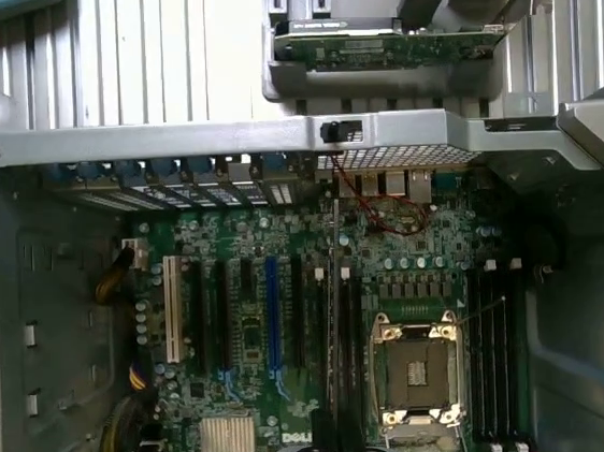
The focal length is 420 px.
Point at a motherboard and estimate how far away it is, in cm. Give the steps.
Position in the image: (390, 301)
Endpoints: (137, 344), (522, 324)
Size in the image = sqrt((522 - 137)^2 + (344 - 324)^2) = 386 px
Physical size: about 31.7 cm
Depth = focal length * physical size / size in the image = 420 * 31.7 / 386 = 34.5 cm
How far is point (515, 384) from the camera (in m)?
0.35
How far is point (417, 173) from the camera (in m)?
0.32
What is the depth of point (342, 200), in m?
0.35
